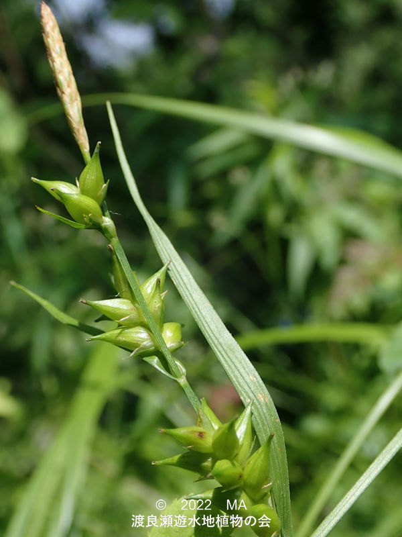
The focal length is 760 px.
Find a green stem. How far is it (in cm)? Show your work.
Position in the image: (152, 323)
Opposite edges: (106, 234), (197, 413)
Size in the image = sqrt((197 - 106)**2 + (413 - 234)**2) = 201 px
Physical size ~ 2.5 cm
Distance from the camera = focal length * physical size / size in the image = 760 * 2.5 / 201 = 9.5 cm
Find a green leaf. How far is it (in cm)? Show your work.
Position in the image: (58, 312)
Opposite edges: (10, 282), (96, 335)
Size in the image = sqrt((96 - 10)**2 + (335 - 282)**2) = 101 px
Physical size ~ 1.4 cm
Distance from the camera = focal length * physical size / size in the image = 760 * 1.4 / 101 = 10.5 cm
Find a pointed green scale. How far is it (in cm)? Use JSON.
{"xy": [128, 339], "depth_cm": 9.5}
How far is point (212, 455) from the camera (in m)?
0.093
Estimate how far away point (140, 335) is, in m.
0.096
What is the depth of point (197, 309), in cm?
10.6
